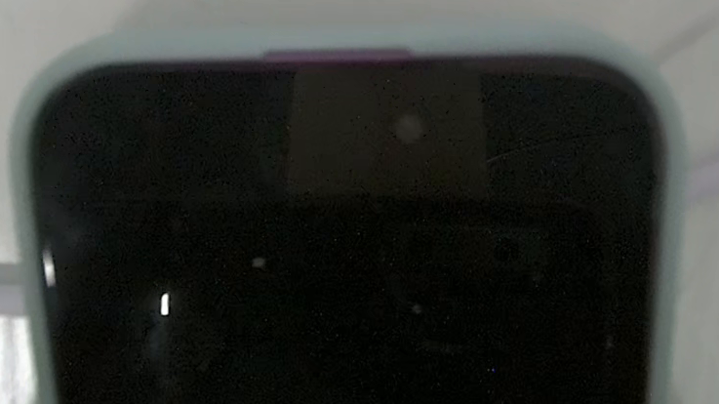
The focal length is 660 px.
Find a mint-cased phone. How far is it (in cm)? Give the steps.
Pixel: (344, 342)
Edge pixels: (37, 366), (669, 366)
Size in pixels = 669 - 37 = 632 px
Physical size ≈ 7.8 cm
Distance = focal length · physical size / size in pixels = 660 · 7.8 / 632 = 8.1 cm
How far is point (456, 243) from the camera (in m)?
0.079
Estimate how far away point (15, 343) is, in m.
0.094
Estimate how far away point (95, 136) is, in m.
0.078
